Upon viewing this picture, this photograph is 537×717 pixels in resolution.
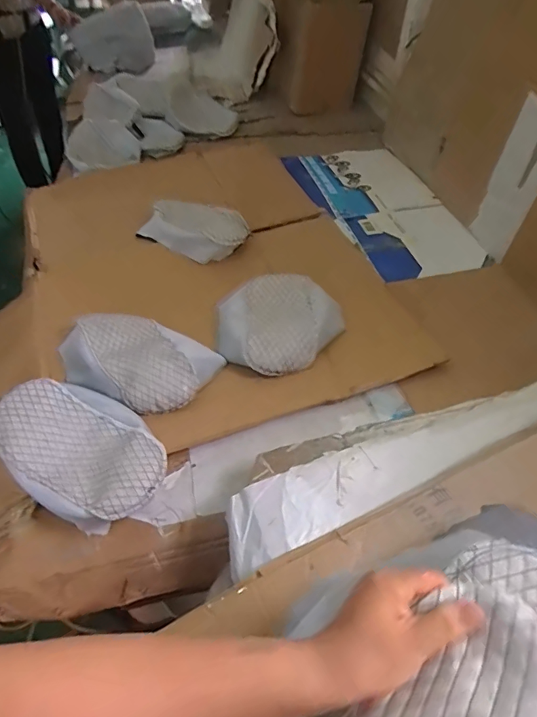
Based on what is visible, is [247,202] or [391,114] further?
[247,202]

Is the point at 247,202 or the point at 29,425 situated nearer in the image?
the point at 29,425

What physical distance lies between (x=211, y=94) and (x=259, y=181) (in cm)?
59.2

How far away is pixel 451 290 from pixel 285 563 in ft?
2.676

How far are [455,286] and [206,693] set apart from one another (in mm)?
1071

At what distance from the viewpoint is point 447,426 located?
0.780m

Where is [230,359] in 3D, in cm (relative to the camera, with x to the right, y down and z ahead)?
(-7.7, 0.2, 93.4)

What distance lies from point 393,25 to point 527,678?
204.1 centimetres

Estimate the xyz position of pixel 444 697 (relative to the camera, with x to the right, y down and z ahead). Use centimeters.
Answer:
(11.4, 22.0, 30.1)

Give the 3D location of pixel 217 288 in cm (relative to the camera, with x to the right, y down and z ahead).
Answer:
(-16.6, -22.9, 151.6)

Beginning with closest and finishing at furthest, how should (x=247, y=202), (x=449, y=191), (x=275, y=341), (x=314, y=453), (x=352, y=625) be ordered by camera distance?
(x=352, y=625) → (x=314, y=453) → (x=275, y=341) → (x=449, y=191) → (x=247, y=202)

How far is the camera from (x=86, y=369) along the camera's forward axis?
34.31 inches

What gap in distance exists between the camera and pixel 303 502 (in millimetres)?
671

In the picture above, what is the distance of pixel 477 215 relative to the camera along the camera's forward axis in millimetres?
1233

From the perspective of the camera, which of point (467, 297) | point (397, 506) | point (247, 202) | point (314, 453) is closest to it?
point (397, 506)

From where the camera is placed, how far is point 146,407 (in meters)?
0.850

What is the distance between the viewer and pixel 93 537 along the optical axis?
0.747 metres

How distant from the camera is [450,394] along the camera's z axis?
0.901 metres

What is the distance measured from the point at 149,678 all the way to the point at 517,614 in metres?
0.246

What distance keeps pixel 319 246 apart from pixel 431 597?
991mm

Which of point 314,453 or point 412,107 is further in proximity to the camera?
point 412,107

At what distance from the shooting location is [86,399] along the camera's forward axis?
83.1 centimetres

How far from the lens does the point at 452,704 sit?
0.972ft
